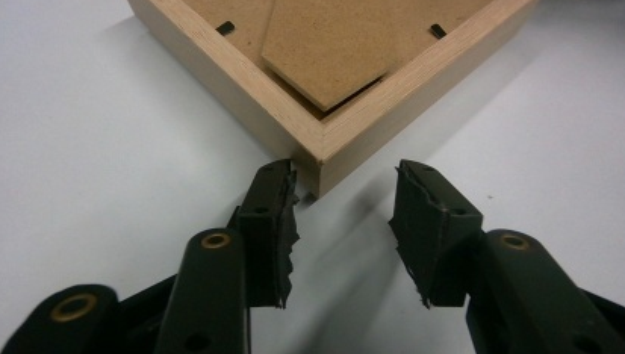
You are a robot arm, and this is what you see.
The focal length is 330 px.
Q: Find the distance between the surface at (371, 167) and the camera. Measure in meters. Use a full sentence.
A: The estimated depth of the surface at (371, 167) from the camera is 0.122 m.
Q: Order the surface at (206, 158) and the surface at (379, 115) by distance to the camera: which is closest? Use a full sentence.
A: Looking at the surface at (206, 158) and the surface at (379, 115), the camera sits closer to the surface at (379, 115).
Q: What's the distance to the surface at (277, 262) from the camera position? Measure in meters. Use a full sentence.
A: From where the picture was taken, the surface at (277, 262) is about 0.072 m away.
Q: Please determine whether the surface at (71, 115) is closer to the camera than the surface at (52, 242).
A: nope
